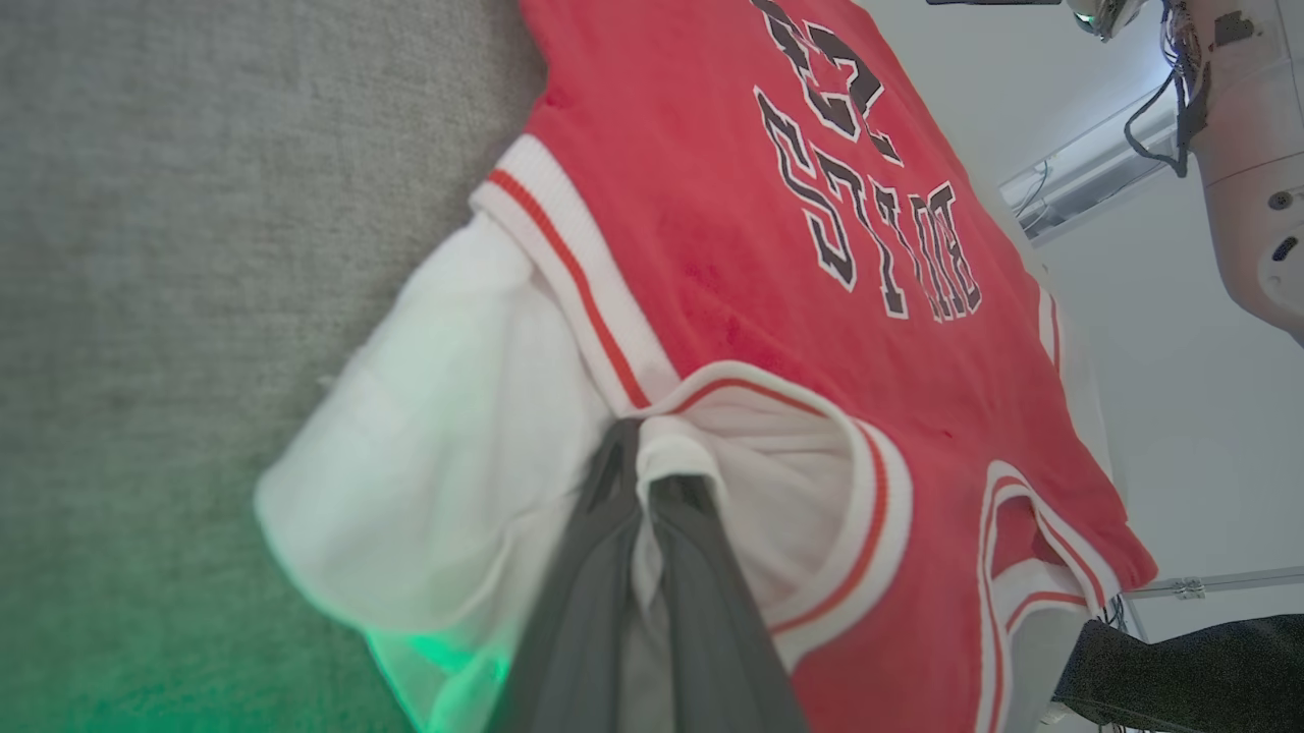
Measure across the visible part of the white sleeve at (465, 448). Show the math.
Physical size ≈ 5.3 cm
Edges: (339, 619), (563, 318)
Size in the image = sqrt((563 - 339)^2 + (619 - 318)^2) = 375 px
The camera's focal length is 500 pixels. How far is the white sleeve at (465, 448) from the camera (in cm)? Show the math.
Depth = focal length * physical size / size in the image = 500 * 5.3 / 375 = 7.1 cm
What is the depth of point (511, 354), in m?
0.080
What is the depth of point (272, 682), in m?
0.057
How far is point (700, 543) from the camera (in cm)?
6.6
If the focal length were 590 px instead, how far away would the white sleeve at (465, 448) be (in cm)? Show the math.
Depth = focal length * physical size / size in the image = 590 * 5.3 / 375 = 8.3 cm
